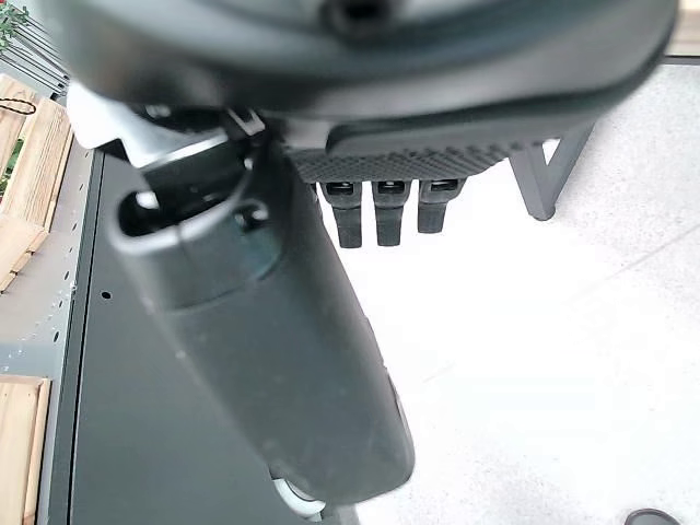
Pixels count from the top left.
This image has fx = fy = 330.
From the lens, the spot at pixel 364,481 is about 7.3 cm away.
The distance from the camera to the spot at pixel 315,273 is 5.7 cm.
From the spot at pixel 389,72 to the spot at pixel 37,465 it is 43.1 cm.
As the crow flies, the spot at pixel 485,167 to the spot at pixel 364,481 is 7.9 cm.
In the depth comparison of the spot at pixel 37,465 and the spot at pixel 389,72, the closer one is the spot at pixel 389,72.
